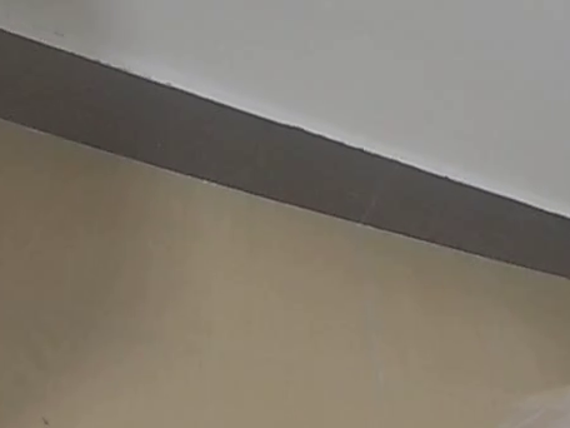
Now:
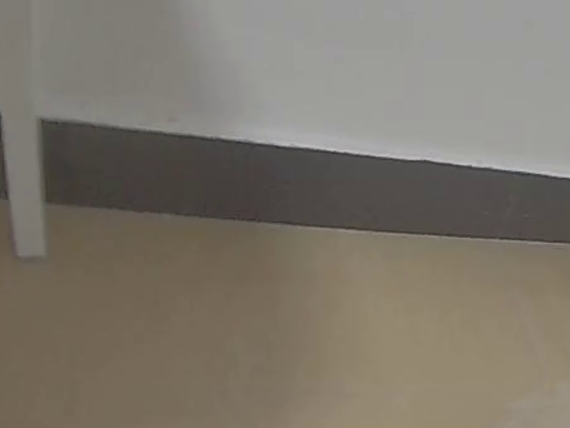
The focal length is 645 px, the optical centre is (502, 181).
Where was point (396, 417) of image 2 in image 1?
[206, 370]
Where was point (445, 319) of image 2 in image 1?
[283, 288]
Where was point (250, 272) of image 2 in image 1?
[99, 201]
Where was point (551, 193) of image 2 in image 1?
[420, 189]
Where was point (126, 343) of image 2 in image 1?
out of view
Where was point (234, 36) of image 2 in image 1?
out of view
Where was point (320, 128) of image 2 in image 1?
[199, 74]
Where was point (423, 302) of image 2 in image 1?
[264, 267]
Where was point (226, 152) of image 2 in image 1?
[102, 78]
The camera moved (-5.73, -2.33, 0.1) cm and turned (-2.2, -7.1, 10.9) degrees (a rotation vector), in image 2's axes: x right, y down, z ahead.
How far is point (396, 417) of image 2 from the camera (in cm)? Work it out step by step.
Same point in image 1: (206, 370)
Lens distortion: too large to triangulate
Estimated depth ~ 49.2 cm
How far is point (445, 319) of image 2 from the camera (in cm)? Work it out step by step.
Same point in image 1: (283, 288)
Lens distortion: too large to triangulate
Estimated depth ~ 60.1 cm
